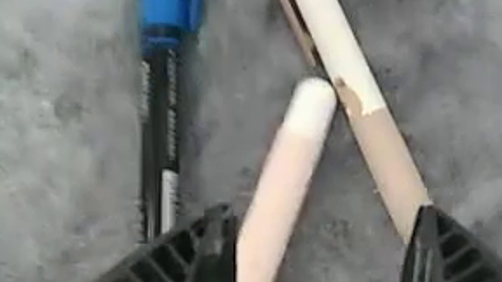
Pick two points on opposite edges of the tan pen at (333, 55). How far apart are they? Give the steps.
Real span ≈ 1.2 cm
Endpoints: (316, 64), (357, 44)
Apparent span = √((357 - 316)² + (64 - 44)²) = 46 px
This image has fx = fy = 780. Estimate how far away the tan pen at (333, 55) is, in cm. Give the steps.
Depth = focal length · real span / apparent span = 780 · 1.2 / 46 = 20.3 cm
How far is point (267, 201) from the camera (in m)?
0.206
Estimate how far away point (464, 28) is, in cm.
21.6
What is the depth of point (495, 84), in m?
0.211
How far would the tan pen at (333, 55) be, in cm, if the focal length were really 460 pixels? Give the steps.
Depth = focal length · real span / apparent span = 460 · 1.2 / 46 = 12.0 cm
